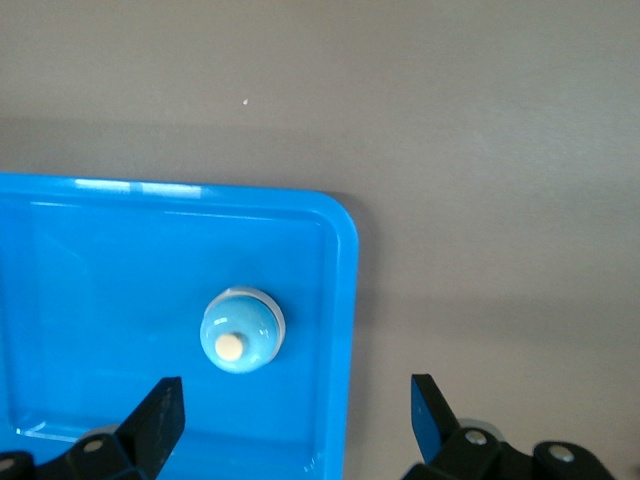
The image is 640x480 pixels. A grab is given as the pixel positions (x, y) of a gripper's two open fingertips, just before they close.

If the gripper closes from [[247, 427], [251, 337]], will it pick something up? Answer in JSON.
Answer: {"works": false, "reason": "finger_hits_object"}

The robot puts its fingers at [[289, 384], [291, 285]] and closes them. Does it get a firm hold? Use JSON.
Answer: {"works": false, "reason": "slips"}

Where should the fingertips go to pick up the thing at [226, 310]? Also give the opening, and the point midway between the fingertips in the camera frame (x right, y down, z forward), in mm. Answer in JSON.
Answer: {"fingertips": [[239, 374], [249, 279]], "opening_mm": 79, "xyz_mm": [-61, 67, 300]}

